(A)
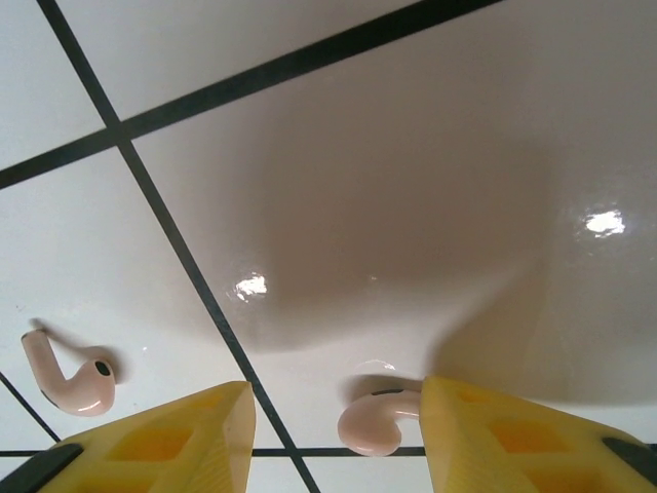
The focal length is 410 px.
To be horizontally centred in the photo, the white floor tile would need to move right.
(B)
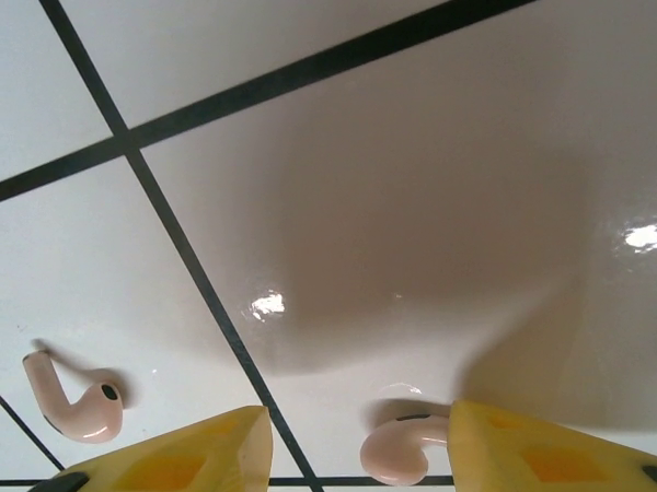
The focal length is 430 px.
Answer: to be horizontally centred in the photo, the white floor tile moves right.
